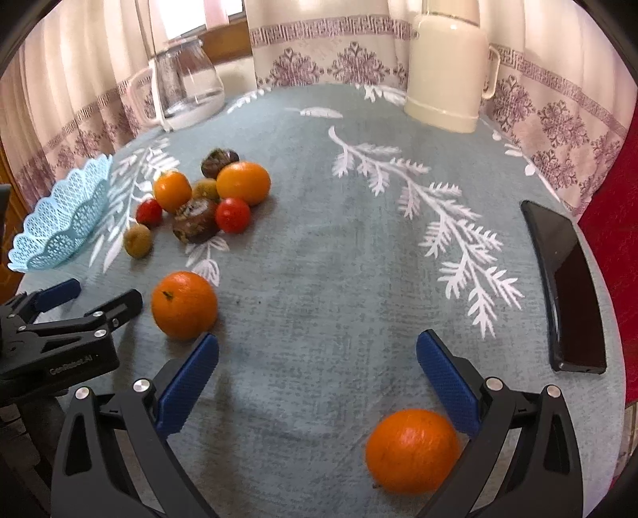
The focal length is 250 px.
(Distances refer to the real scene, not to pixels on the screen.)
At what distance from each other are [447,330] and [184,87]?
56.1 centimetres

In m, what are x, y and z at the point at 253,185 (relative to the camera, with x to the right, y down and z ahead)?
(-0.049, -0.059, 0.176)

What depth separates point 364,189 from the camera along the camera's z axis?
19.2 cm

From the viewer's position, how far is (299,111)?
0.32m

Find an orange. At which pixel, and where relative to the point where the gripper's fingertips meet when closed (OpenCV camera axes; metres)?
(413,452), offset (0.031, 0.027, -0.071)

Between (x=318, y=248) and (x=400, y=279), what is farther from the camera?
(x=318, y=248)

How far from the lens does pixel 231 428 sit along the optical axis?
92 mm

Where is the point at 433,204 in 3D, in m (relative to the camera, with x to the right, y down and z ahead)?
(0.093, -0.047, 0.178)

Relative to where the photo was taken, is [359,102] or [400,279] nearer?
[400,279]

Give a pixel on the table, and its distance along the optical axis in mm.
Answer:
(319,259), 153 mm

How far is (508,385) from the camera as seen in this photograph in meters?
0.09

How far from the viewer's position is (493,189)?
7.50 inches

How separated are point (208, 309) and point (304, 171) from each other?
0.15m

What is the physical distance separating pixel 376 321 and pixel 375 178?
5.12 inches

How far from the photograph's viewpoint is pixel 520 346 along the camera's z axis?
102 millimetres

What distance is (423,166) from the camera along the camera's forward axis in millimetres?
212

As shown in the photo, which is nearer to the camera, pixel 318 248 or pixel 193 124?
pixel 318 248

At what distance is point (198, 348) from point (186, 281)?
0.137 feet

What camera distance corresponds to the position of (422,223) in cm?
16.5
